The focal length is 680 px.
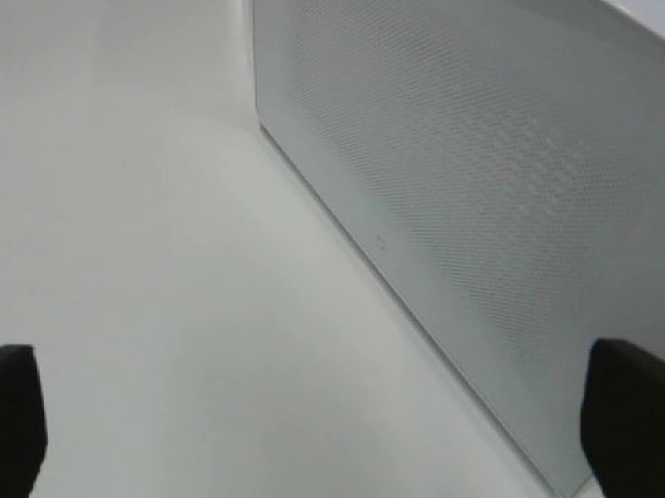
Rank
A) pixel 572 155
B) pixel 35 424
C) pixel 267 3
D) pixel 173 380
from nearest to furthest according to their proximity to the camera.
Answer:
pixel 35 424 < pixel 572 155 < pixel 173 380 < pixel 267 3

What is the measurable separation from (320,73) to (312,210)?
0.110m

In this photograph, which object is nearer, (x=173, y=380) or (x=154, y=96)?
(x=173, y=380)

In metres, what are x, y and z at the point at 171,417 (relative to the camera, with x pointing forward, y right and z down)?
(0.382, -0.090, 0.094)

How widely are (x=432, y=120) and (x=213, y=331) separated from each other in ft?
0.619

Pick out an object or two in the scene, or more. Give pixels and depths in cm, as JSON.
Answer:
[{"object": "door", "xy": [498, 191], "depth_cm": 31.0}]

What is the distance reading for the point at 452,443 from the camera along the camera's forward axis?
382mm

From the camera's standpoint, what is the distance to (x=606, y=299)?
27.9 cm

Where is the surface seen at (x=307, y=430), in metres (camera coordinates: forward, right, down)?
(0.382, -0.014, 0.100)

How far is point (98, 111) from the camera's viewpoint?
0.546 metres

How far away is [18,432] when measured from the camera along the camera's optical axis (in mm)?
111

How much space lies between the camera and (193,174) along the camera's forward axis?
50.5 centimetres

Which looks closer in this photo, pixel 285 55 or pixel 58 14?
pixel 285 55

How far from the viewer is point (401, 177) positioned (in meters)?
0.377

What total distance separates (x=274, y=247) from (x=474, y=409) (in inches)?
6.57

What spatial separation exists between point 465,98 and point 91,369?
26.1 cm

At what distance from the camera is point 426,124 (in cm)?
33.8

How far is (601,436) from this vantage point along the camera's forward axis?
118mm
